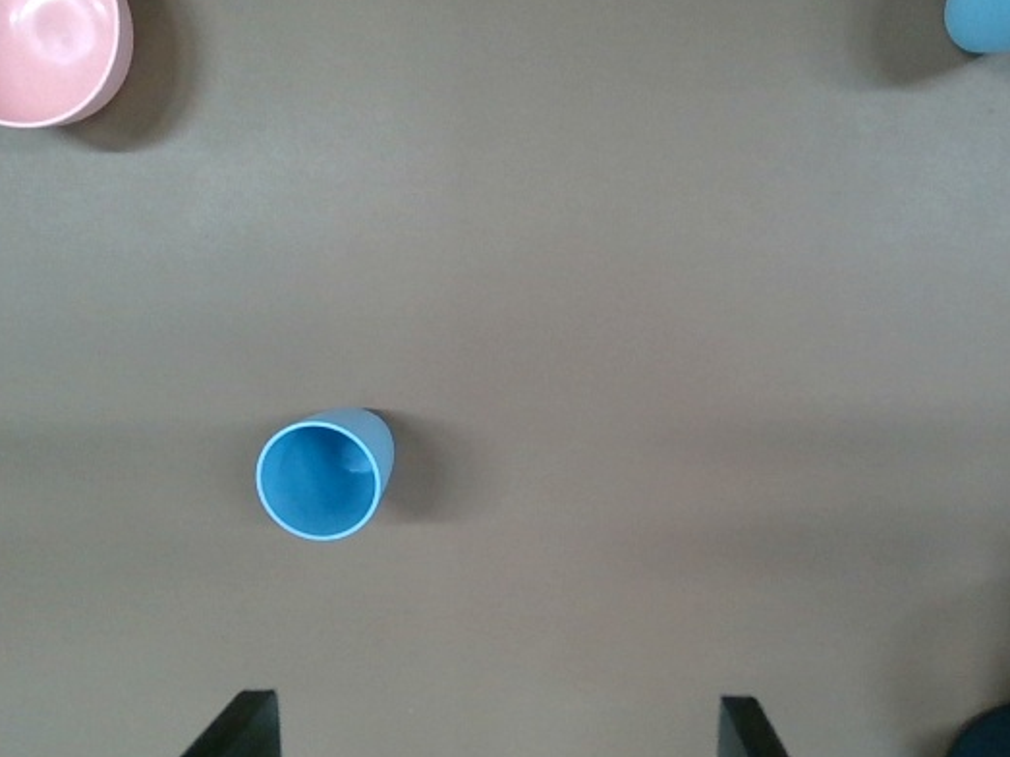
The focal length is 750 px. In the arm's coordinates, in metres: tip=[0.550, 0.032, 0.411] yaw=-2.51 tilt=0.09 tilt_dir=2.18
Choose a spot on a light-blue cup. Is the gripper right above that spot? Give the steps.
Light-blue cup: pixel (325, 468)
Spot straight below the gripper: (536, 407)
Error right in the picture: about -0.157 m
Error up in the picture: about -0.040 m
Picture right, in the arm's axes = (cos(yaw), sin(yaw)) = (cos(-2.51), sin(-2.51)) = (-0.807, -0.590)
Picture up, in the arm's axes = (-sin(yaw), cos(yaw)) = (0.590, -0.807)
Move = error right * picture right + error up * picture up = -0.157 * (-0.807, -0.590) + (-0.040) * (0.590, -0.807) = (0.103, 0.125) m
Target = tip + move = (0.550, 0.032) + (0.103, 0.125) = (0.653, 0.157) m
Distance to move = sqrt(0.103^2 + 0.125^2) = 0.162 m
Lined up (within 0.02 m)? 0.162 >= 0.02, so no
